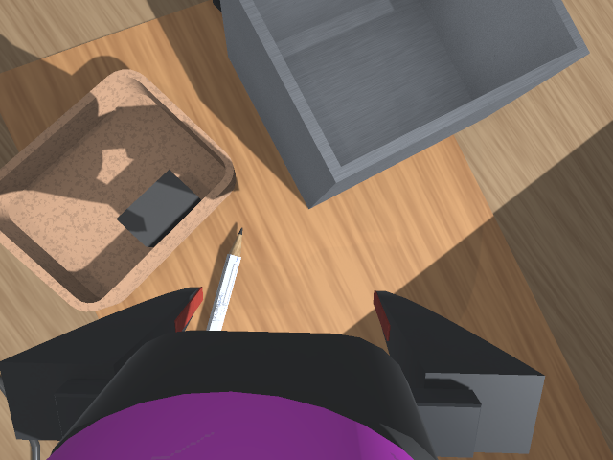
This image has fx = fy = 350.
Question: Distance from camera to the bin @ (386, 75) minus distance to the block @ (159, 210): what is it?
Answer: 49 mm

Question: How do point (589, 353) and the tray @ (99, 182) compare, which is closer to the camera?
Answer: the tray @ (99, 182)

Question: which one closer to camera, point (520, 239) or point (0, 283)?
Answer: point (0, 283)

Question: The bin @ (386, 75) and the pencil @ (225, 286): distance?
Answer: 181 mm

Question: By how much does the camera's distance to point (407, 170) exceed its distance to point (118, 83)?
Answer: 42 mm

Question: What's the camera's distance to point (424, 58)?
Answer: 251 mm

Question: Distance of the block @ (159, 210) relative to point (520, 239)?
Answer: 246 mm

